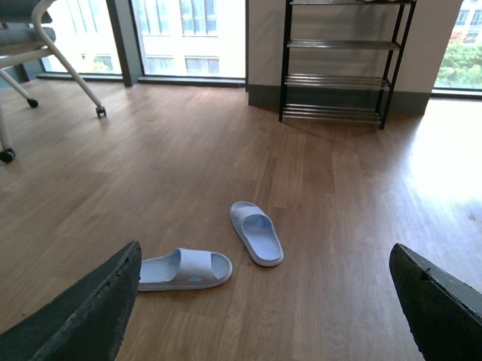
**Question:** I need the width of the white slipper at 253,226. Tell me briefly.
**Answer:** Approximately 9.4 centimetres.

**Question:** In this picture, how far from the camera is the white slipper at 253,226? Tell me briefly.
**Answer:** 83.3 centimetres.

